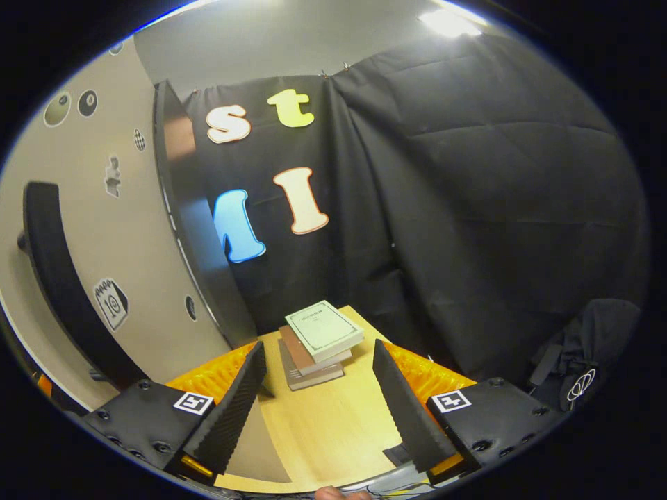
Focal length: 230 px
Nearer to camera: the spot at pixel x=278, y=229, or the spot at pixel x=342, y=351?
The spot at pixel x=342, y=351, by the look of it.
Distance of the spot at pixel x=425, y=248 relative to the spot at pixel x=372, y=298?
That's roughly 38.4 cm.
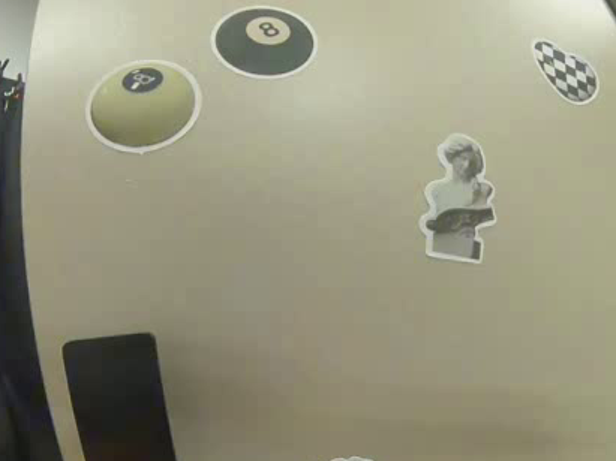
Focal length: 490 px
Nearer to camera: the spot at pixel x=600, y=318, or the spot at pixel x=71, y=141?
The spot at pixel x=71, y=141, by the look of it.
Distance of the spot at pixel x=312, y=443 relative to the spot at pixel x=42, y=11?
That's roughly 24.8 cm.
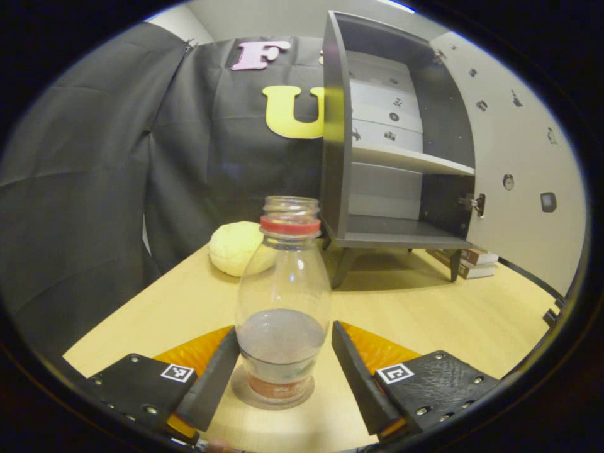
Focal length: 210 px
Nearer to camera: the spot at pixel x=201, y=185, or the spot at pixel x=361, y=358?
The spot at pixel x=361, y=358, by the look of it.
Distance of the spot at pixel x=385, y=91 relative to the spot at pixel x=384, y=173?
That's roughly 43.1 cm.
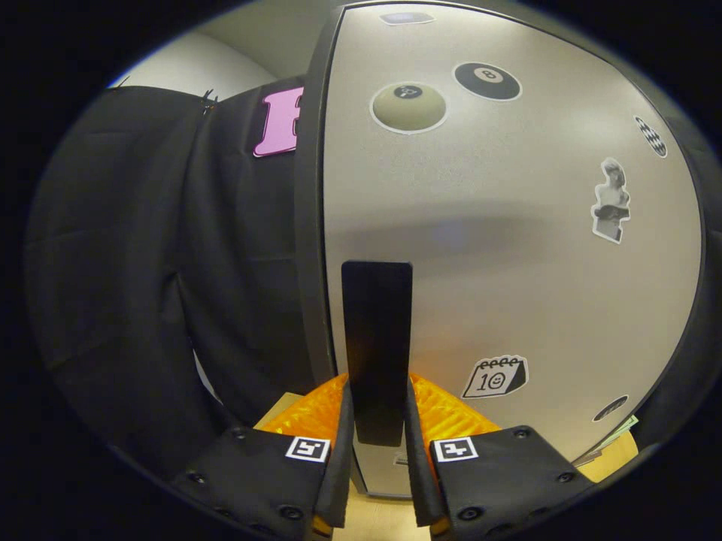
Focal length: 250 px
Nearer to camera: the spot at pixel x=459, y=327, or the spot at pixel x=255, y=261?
The spot at pixel x=459, y=327, by the look of it.
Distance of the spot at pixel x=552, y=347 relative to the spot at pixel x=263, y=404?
That's roughly 91.9 cm.
